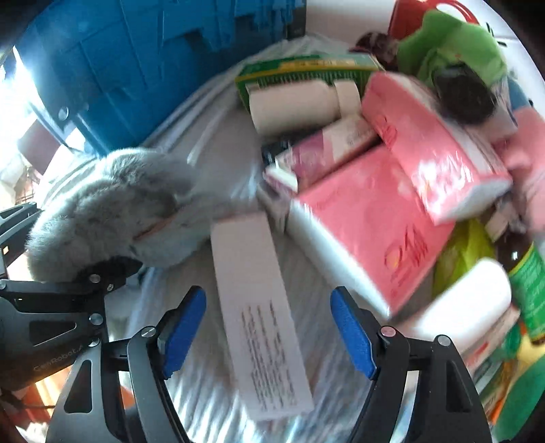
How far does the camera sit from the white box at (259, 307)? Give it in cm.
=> Somewhere near 14 centimetres.
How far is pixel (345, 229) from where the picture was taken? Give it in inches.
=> It's about 4 inches away.
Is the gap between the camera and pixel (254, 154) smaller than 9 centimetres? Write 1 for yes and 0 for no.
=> 0
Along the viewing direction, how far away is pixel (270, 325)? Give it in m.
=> About 0.13 metres from the camera.
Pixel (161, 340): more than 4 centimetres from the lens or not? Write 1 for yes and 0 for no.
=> 1
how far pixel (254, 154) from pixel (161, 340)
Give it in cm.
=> Around 18 centimetres, point to point.
